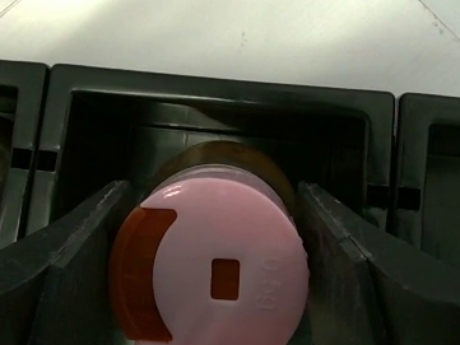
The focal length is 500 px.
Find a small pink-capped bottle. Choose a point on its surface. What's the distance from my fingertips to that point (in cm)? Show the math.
Where the fingertips would meet: at (212, 193), depth ≈ 14.9 cm
Small pink-capped bottle: at (209, 259), depth ≈ 11.2 cm
Ahead = object depth - fingertip depth = 11.2 - 14.9 = -3.7 cm
Right of the fingertips ≈ -0.1 cm
Down from the fingertips ≈ 1.0 cm
Distance = √(ahead² + right² + down²) = √((-3.7)² + (-0.1)² + 1.0²) = 3.8 cm
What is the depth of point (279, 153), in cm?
23.9
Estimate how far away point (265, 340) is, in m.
0.111
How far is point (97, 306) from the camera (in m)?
0.109
